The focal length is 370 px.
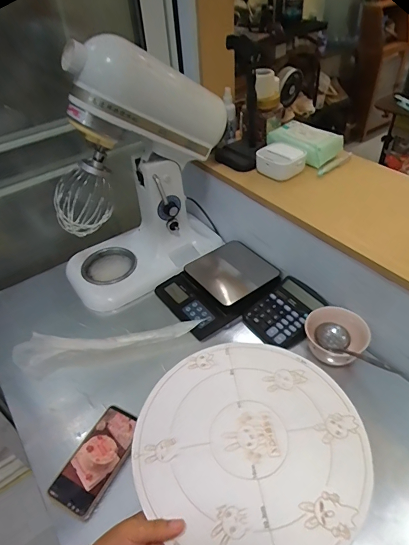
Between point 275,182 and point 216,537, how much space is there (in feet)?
2.176

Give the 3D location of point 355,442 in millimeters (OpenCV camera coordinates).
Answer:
(187, 211, 465)

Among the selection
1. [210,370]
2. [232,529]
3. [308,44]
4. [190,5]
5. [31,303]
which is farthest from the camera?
[308,44]

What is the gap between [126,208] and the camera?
96.7cm

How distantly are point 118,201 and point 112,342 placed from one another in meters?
0.358

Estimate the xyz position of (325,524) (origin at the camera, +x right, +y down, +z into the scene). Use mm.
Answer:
(130, 271, 402)

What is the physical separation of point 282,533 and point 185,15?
0.974m

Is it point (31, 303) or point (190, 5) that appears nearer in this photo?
point (190, 5)

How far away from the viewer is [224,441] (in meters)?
0.476

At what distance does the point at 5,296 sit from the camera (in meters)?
0.945

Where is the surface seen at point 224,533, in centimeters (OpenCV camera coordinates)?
(2.2, 28.1, 40.3)

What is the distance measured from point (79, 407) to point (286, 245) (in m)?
0.548

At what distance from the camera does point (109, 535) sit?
0.406m

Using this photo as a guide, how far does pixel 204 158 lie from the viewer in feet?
2.749

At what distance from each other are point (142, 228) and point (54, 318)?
0.305 meters

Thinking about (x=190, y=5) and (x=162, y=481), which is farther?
(x=190, y=5)

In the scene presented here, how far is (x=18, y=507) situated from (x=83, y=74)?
144.6 centimetres

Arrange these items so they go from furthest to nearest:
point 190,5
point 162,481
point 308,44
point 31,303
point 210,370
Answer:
1. point 308,44
2. point 31,303
3. point 190,5
4. point 210,370
5. point 162,481

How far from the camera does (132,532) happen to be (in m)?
0.394

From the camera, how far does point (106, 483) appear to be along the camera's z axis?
57.7 cm

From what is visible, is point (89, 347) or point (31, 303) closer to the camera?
point (89, 347)

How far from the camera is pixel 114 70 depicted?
26.22 inches

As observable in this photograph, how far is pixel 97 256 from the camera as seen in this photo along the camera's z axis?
0.963 m
